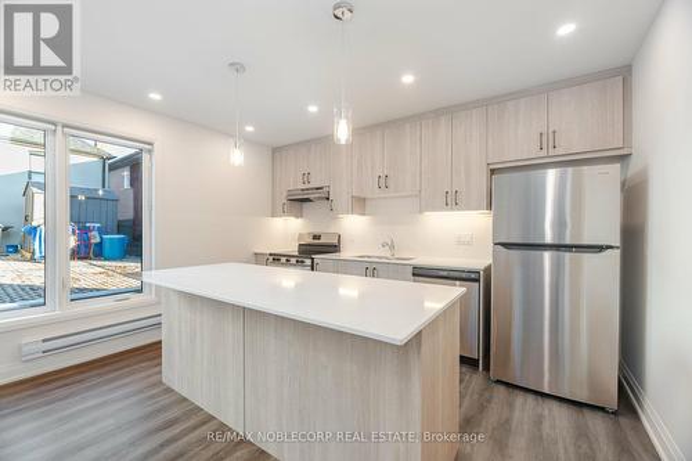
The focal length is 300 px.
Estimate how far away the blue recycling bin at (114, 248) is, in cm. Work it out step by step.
Endpoints: (101, 247), (127, 247)
Physical size ≈ 28.7 cm
Size in pixels = 127 − 101 = 26 px
Depth = focal length × physical size / size in pixels = 300 × 28.7 / 26 = 331.2 cm
